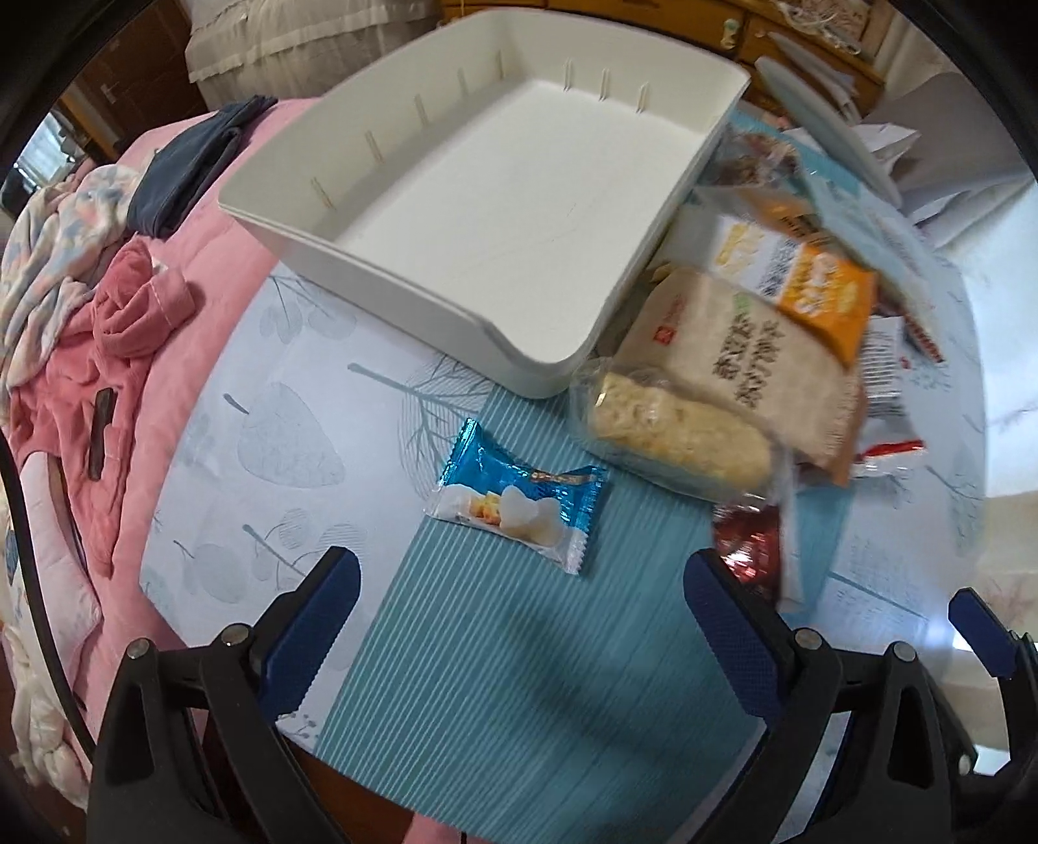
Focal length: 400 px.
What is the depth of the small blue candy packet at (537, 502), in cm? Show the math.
Real span ≈ 7.5 cm
Endpoints: (445, 467), (591, 522)
Span in the image = √((591 - 445)² + (522 - 467)²) = 156 px
Distance from the camera = focal length × real span / span in the image = 400 × 7.5 / 156 = 19.2 cm
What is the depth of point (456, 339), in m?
0.165
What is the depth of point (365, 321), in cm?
22.3
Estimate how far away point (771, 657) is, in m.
0.060
